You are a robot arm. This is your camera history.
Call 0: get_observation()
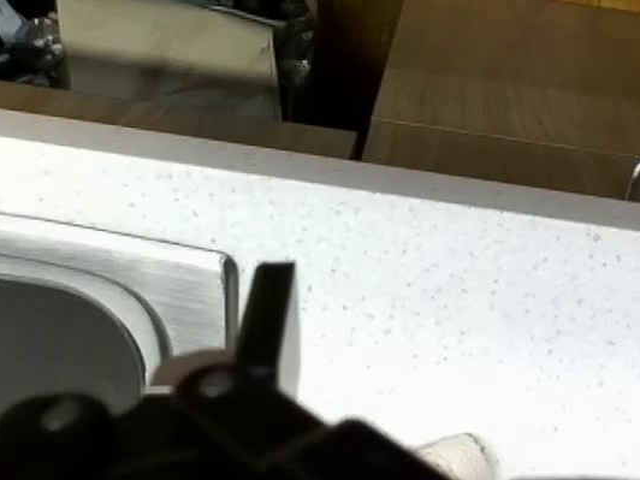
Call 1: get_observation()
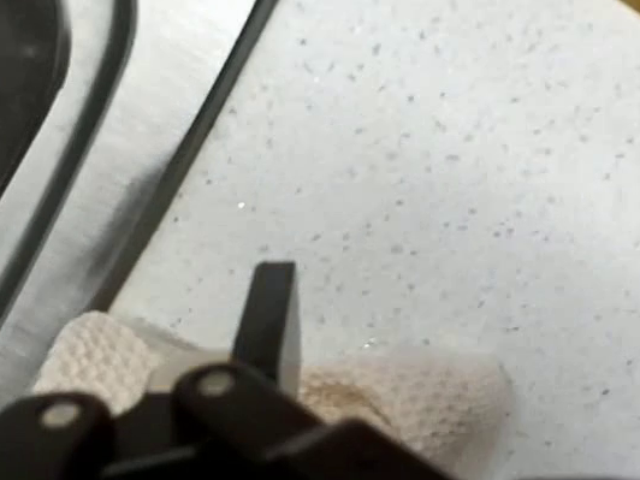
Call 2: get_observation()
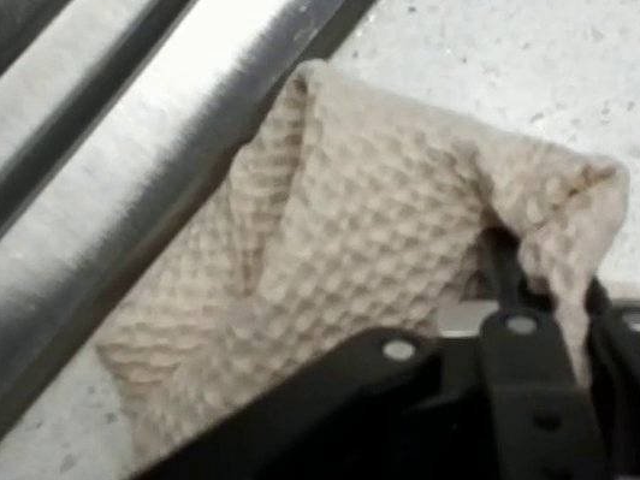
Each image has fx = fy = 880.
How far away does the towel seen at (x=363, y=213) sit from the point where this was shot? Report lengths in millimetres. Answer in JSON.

{"answer_mm": 171}

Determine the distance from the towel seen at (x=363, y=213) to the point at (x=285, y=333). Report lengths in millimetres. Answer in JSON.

{"answer_mm": 28}

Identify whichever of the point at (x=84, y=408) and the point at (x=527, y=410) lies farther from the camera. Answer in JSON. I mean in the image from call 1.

{"answer": "point at (x=527, y=410)"}

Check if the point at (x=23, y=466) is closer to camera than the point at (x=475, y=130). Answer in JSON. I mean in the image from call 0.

{"answer": true}

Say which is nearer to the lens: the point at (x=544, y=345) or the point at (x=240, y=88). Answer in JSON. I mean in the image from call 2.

{"answer": "point at (x=544, y=345)"}

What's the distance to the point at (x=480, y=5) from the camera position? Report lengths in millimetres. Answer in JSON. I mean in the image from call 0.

{"answer_mm": 1043}

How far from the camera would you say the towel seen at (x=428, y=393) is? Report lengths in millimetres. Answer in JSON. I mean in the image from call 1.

{"answer_mm": 289}

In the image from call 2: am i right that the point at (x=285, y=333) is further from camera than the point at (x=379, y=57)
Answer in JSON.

{"answer": false}

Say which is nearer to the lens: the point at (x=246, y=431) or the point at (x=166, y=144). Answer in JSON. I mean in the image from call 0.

{"answer": "point at (x=246, y=431)"}

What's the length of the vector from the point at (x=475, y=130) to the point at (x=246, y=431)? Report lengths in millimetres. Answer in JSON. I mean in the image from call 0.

{"answer_mm": 517}

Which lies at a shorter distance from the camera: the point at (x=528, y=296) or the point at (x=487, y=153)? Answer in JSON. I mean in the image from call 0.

{"answer": "point at (x=528, y=296)"}

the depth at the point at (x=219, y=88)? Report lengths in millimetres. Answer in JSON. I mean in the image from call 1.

{"answer_mm": 291}

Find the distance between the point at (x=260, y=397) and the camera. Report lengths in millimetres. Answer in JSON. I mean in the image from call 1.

{"answer_mm": 114}

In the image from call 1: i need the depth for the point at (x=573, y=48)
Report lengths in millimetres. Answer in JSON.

{"answer_mm": 281}

